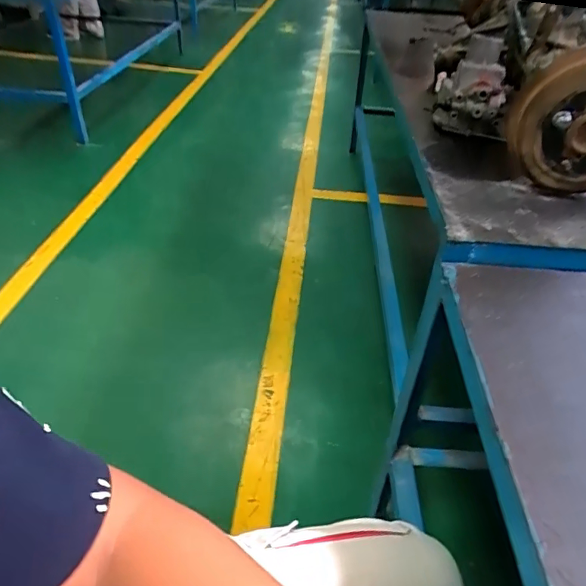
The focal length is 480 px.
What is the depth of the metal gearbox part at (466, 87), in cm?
96.9
